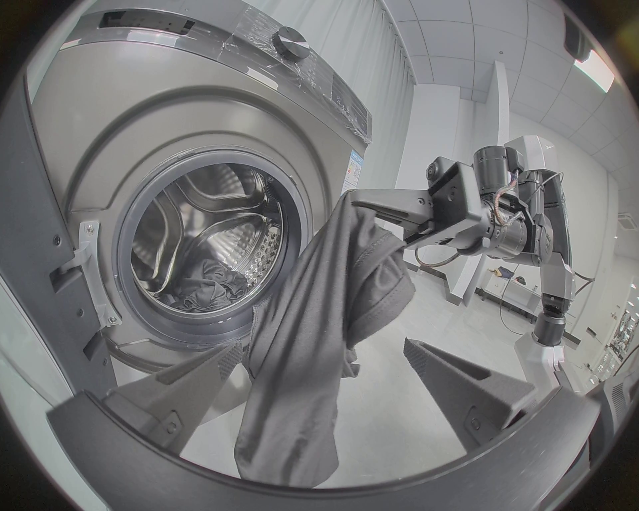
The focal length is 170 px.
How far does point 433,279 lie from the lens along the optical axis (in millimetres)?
2179

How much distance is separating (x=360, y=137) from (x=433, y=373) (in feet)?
1.442

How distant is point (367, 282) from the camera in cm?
12.6

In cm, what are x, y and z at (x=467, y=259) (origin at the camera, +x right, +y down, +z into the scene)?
(140.9, 4.6, 133.2)

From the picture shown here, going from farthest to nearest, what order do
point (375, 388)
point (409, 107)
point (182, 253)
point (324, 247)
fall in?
point (409, 107) > point (375, 388) > point (182, 253) > point (324, 247)

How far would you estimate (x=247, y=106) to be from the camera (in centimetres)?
16.9

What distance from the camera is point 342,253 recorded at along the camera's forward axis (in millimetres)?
138

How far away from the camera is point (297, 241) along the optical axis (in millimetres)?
356

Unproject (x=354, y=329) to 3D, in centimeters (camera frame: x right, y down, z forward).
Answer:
(2.8, 5.9, 12.8)

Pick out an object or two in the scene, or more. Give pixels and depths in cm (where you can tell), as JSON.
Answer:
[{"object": "drum", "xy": [199, 234], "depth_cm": 43.3}, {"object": "hanging garment", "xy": [314, 333]}]

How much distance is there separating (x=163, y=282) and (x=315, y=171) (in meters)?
0.506

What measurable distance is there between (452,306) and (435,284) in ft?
1.886

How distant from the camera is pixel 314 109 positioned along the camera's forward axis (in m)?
0.233

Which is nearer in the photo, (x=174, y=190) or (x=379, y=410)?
(x=174, y=190)

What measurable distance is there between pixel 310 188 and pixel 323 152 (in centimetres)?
7.4

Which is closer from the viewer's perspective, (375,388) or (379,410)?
(379,410)

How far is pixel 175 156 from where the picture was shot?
13.7cm

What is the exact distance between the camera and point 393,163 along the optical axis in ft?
6.470
